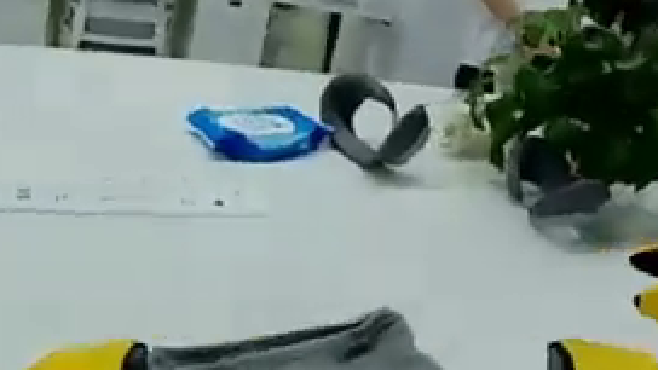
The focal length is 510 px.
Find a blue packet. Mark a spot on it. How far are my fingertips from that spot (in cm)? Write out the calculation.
Where the fingertips would meet: pixel (354, 313), depth: about 12.4 cm
Blue packet: pixel (269, 131), depth: about 67.7 cm
Forward = object depth - fingertip depth = 67.7 - 12.4 = 55.3 cm
Right of the fingertips: about -12.4 cm
Down from the fingertips: about -2.9 cm
Straight-line distance = sqrt(forward^2 + right^2 + down^2) = sqrt(55.3^2 + (-12.4)^2 + (-2.9)^2) = 56.7 cm
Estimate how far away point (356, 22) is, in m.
3.796
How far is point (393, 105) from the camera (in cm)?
76.9
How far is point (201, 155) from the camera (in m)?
0.608
